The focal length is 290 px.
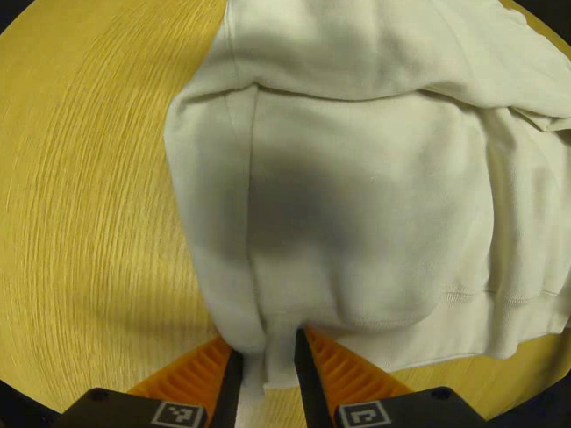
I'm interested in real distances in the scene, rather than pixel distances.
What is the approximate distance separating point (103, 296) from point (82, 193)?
0.076 meters

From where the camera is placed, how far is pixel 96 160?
0.142 metres

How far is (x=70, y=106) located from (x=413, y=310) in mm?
270

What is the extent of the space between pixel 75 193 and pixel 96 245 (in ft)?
0.132

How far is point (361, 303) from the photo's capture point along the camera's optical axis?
0.151 meters

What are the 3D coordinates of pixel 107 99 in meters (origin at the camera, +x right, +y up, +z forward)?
(-0.113, 0.085, 0.139)

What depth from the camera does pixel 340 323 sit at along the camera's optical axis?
0.512 feet

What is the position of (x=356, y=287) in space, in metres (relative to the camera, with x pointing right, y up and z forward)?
(0.041, -0.048, 0.154)

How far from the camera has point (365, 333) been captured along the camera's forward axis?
16.0 cm

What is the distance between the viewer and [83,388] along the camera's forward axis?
145 mm

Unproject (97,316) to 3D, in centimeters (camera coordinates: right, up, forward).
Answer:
(-12.7, -7.8, 14.7)

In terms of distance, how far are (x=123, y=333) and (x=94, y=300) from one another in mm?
33

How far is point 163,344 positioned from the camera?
0.156 meters

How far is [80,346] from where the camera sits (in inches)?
5.71

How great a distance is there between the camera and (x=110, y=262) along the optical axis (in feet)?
0.484

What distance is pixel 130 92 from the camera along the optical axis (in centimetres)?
14.2
